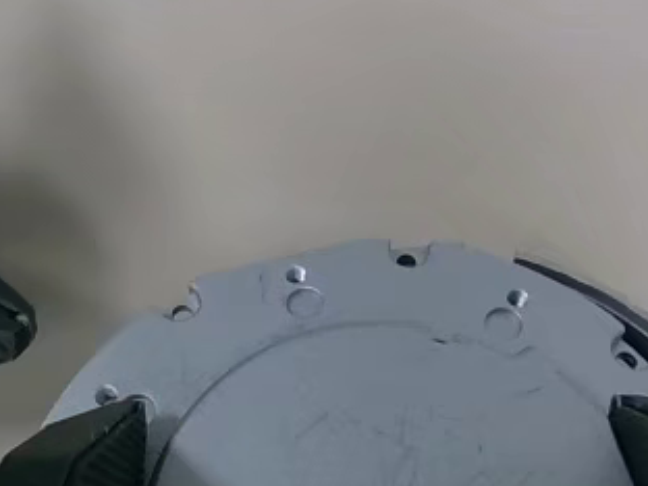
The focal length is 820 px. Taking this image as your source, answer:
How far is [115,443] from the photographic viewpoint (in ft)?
0.28

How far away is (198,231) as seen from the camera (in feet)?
0.55

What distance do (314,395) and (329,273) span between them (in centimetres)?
1.9

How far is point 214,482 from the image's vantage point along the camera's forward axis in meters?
0.09

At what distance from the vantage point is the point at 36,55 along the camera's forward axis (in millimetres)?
203

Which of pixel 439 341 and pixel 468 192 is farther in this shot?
pixel 468 192

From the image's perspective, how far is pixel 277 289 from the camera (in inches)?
4.21

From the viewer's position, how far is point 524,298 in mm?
108

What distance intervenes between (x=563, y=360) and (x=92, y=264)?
0.327 ft

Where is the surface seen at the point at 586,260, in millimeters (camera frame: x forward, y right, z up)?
(154, 48, -4)

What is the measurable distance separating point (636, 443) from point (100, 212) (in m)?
0.12

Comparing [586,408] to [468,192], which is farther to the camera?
[468,192]

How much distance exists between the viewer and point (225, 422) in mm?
93

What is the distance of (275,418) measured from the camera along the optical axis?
9.3 centimetres

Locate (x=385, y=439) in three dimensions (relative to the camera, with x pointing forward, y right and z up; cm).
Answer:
(9.2, 0.7, -2.2)

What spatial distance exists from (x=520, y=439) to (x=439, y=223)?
0.07m

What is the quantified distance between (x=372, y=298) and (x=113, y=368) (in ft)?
0.11

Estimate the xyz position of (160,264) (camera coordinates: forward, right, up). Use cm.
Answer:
(16.4, -3.3, -0.5)

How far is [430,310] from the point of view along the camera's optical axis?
105 mm
